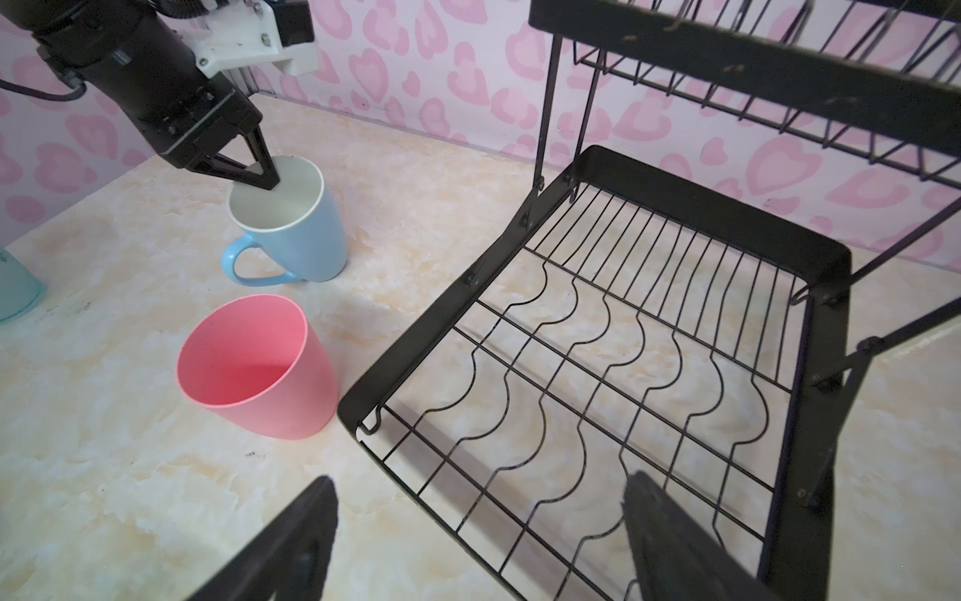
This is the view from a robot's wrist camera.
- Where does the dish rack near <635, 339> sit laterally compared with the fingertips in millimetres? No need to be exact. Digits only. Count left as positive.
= -149
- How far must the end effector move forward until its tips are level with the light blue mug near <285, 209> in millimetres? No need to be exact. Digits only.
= 282
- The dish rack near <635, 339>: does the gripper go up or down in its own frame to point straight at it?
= down
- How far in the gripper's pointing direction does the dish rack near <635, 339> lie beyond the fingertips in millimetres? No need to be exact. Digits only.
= 210
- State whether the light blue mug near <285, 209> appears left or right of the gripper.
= left
